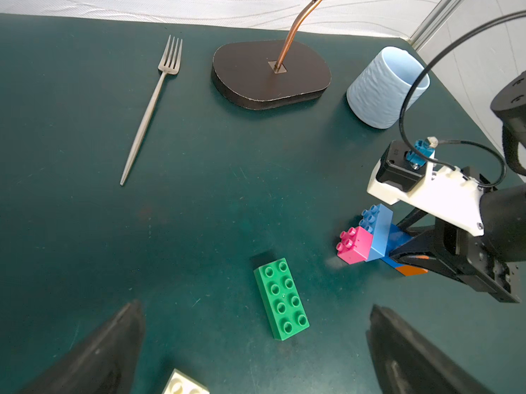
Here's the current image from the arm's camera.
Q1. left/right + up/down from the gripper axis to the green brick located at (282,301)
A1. 0.024 m right and 0.106 m down

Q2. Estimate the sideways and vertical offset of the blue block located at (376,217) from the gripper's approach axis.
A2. 0.145 m right and 0.072 m down

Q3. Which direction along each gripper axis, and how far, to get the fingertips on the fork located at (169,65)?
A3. 0.124 m left, 0.081 m up and 0.310 m forward

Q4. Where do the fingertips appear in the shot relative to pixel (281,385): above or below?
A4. Above

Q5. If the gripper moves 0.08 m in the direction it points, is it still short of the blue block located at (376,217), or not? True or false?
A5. True

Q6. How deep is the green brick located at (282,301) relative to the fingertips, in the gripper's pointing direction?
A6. About 0.095 m

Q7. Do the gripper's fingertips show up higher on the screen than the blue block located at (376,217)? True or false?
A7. False

